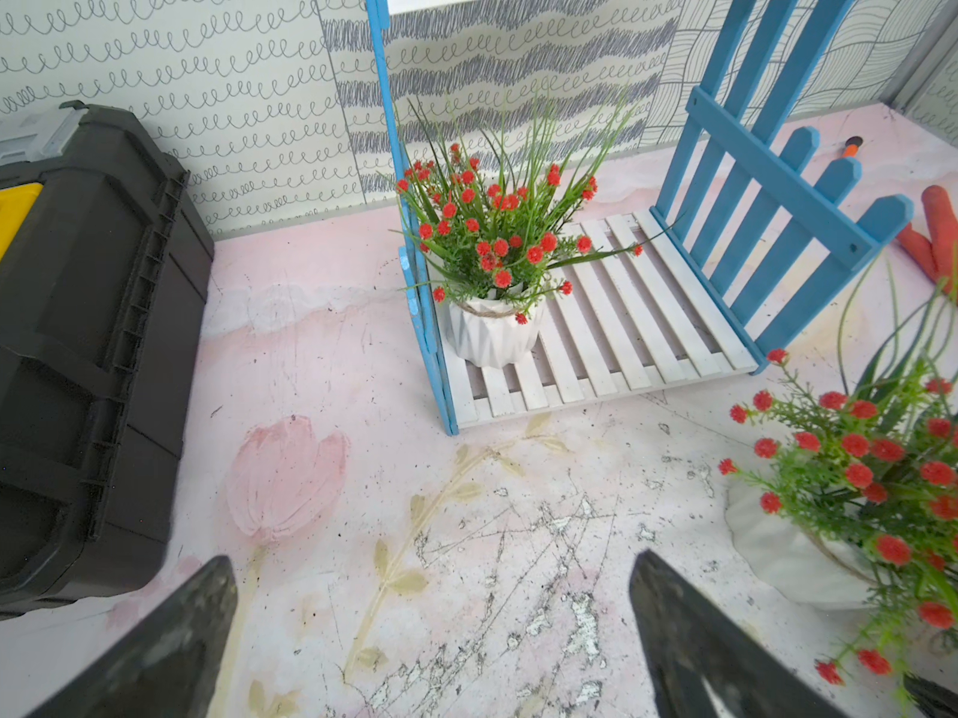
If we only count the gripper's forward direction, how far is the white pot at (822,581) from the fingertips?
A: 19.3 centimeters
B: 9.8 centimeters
B

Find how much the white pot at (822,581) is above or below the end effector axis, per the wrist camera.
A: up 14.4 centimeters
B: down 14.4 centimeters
B

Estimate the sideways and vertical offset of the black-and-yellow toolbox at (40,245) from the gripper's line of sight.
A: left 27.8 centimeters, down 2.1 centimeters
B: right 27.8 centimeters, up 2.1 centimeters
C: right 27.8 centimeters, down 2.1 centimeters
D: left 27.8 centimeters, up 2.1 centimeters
D

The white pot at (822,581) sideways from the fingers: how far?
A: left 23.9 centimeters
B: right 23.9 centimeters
B

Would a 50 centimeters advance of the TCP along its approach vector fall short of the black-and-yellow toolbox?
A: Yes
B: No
B

